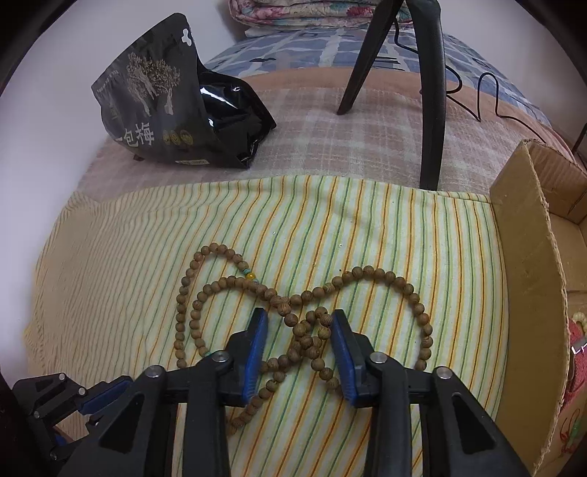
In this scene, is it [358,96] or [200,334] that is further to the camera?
[358,96]

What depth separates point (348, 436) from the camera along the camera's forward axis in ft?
0.293

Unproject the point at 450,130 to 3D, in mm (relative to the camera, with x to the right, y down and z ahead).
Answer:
(162, -130, 168)

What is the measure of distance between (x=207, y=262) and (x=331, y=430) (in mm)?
131

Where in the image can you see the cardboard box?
(528, 279)

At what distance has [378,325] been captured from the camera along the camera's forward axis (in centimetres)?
11.2

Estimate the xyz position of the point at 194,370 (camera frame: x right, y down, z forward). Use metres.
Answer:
(-0.036, 0.041, 0.067)

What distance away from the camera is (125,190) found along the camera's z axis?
0.220m

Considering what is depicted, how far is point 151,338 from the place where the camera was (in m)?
0.133

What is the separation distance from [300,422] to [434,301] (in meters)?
0.100

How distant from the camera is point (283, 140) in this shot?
7.53 inches

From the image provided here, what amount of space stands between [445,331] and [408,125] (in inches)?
7.47

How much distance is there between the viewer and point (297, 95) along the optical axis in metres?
0.227

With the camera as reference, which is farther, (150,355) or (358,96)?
(358,96)

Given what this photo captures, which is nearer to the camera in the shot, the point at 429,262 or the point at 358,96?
the point at 429,262

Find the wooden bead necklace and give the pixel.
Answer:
[312, 294]

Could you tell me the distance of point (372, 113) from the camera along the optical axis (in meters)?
0.192

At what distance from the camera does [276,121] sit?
0.208 meters
